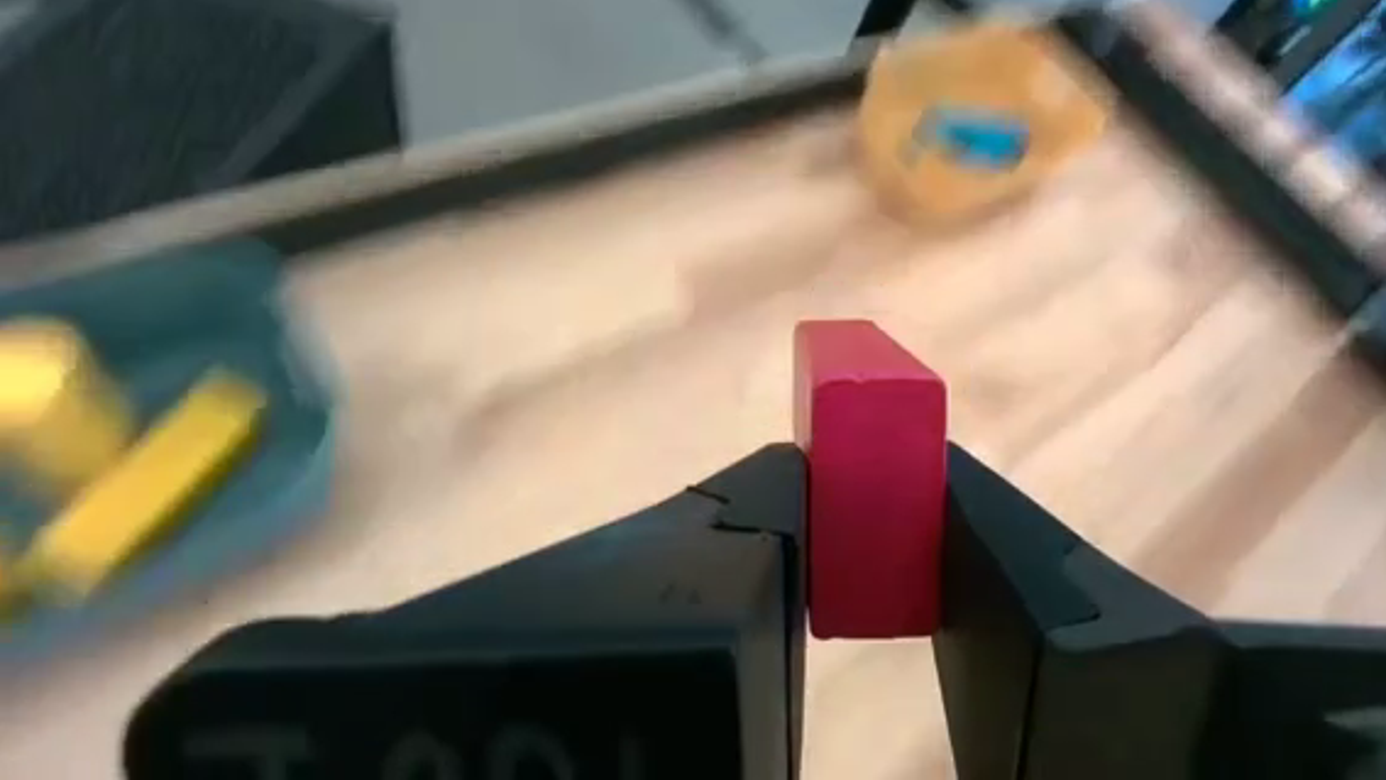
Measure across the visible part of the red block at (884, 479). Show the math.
Physical size ≈ 1.6 cm
Endpoints: (807, 479), (947, 479)
Apparent size = 947 − 807 = 140 px
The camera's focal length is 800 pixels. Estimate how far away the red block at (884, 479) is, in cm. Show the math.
Distance from the camera = focal length × physical size ÷ apparent size = 800 × 1.6 ÷ 140 = 9.1 cm
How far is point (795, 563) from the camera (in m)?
0.072
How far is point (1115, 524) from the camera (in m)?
0.410
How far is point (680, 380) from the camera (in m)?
0.379
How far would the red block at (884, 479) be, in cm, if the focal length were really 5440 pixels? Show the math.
Distance from the camera = focal length × physical size ÷ apparent size = 5440 × 1.6 ÷ 140 = 62.2 cm
